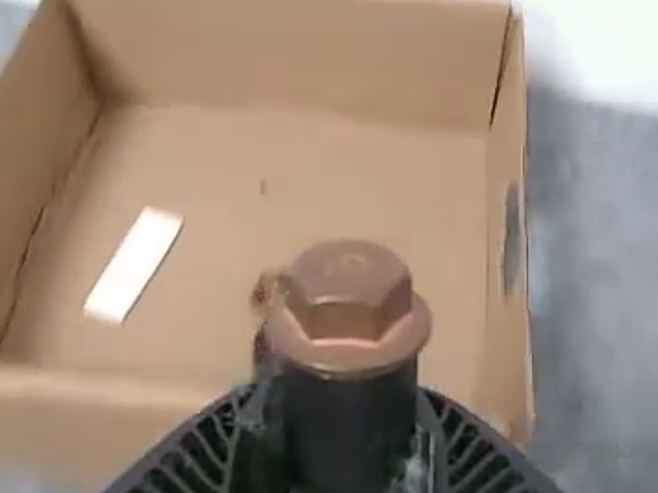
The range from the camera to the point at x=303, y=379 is 10.6 centimetres.
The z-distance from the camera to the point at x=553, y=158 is 38.0 centimetres.
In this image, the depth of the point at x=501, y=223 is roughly 32.1 centimetres.
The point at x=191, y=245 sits 35.0 centimetres from the camera.
